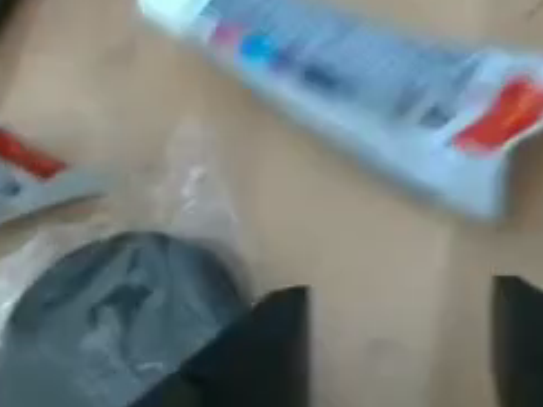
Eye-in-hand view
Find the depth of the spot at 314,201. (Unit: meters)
about 0.153 m
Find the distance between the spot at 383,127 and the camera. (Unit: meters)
about 0.137 m
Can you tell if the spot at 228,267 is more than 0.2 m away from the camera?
no
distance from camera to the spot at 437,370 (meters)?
about 0.129 m
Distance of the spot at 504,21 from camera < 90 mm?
no
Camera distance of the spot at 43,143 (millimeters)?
about 204 mm
